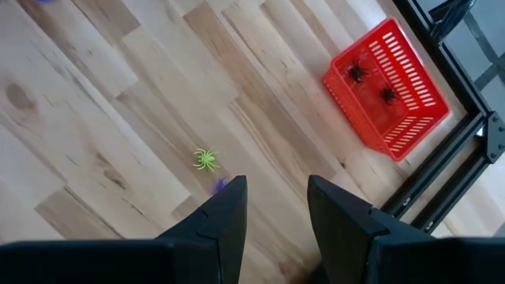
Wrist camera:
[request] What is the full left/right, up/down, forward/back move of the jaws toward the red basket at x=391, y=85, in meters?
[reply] 0.191 to the right; 0.001 up; 0.292 forward
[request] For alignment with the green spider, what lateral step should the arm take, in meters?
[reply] 0.074 to the left
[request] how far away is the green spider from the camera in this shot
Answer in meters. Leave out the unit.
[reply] 0.320
